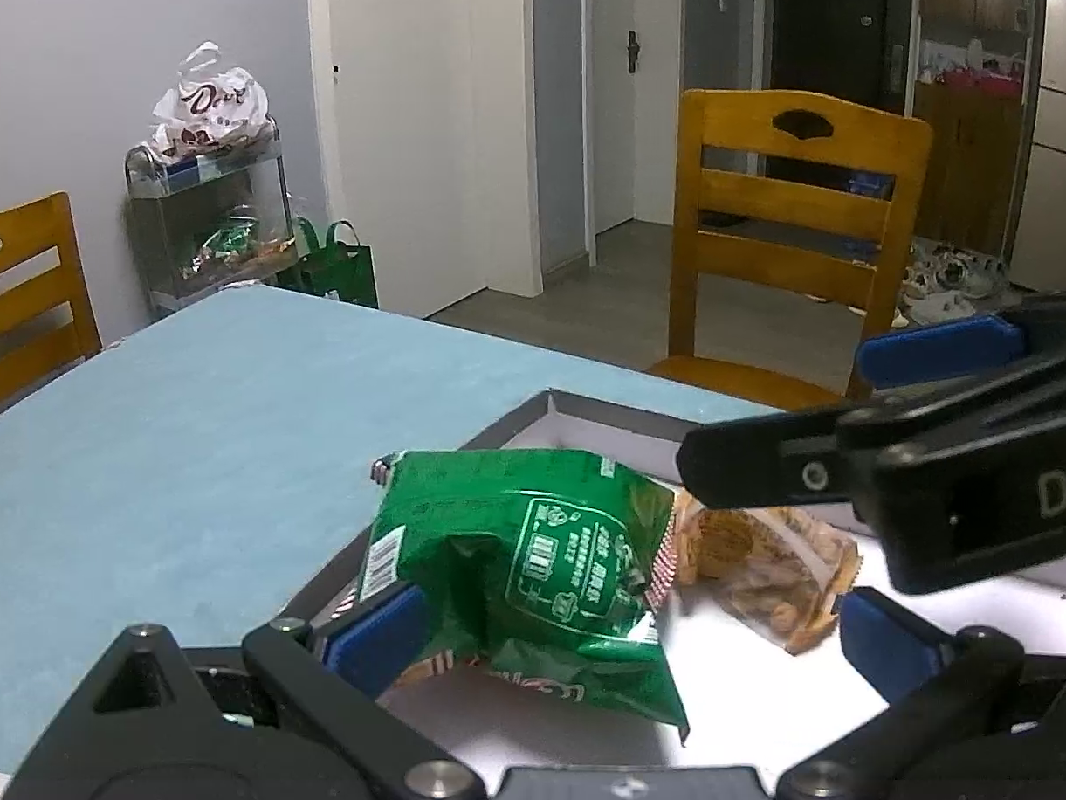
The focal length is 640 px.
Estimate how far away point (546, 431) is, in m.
0.33
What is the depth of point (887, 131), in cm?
86.7
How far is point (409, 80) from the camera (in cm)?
176.4
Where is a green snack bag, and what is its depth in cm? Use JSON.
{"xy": [539, 558], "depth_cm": 17.1}
